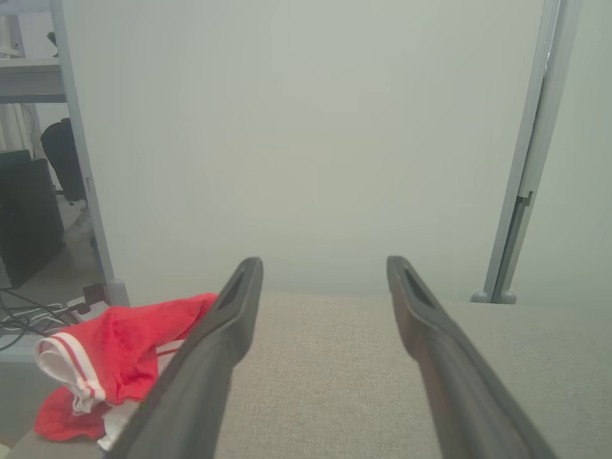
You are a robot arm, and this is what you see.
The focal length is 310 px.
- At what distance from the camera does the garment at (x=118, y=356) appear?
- about 282 millimetres
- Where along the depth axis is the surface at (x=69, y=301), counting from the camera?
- about 1225 millimetres
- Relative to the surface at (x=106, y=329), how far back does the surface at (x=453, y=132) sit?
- about 366 millimetres
